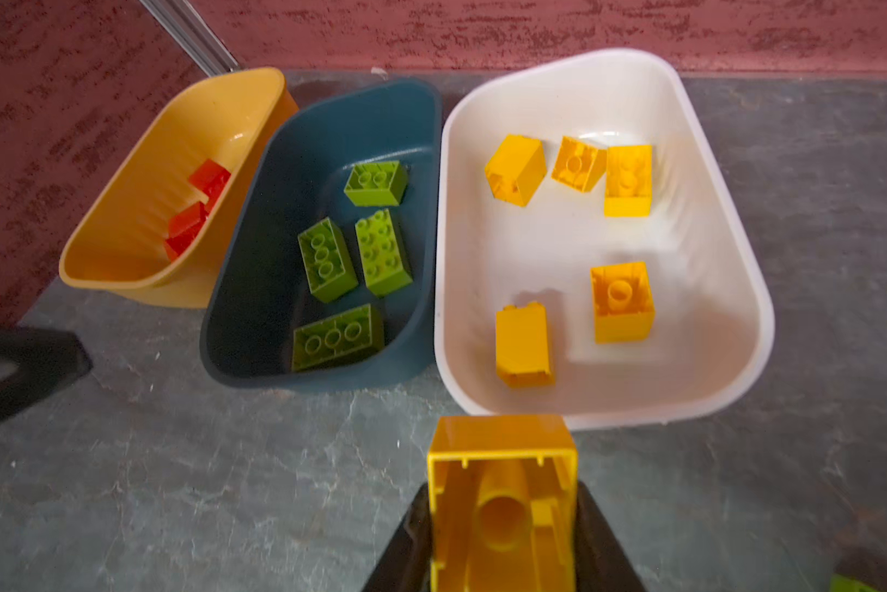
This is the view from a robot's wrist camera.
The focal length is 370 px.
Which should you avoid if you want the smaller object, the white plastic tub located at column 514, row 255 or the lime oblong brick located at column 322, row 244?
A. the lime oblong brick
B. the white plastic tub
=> B
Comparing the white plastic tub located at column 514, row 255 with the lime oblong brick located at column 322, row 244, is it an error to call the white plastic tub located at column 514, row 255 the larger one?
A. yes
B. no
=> B
